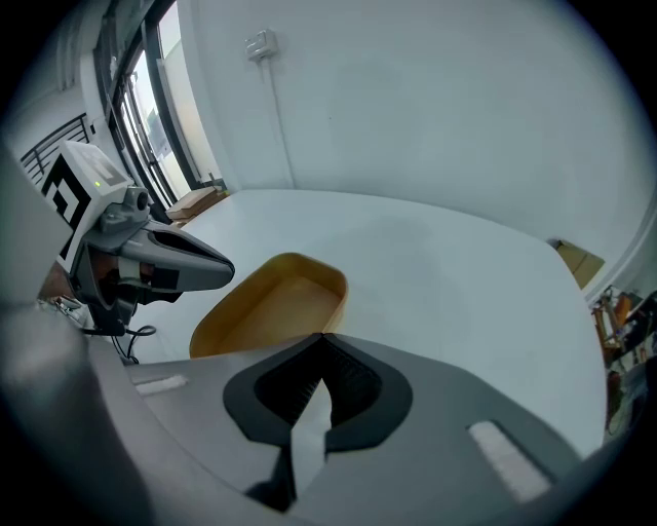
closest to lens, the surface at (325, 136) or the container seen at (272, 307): The container seen at (272, 307).
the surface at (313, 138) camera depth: 0.391 m.
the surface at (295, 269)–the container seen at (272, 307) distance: 0.058 m.
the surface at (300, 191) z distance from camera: 0.476 m.
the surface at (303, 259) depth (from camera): 0.193 m.
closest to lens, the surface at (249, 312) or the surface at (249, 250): The surface at (249, 312).
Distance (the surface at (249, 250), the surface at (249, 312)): 0.157 m.
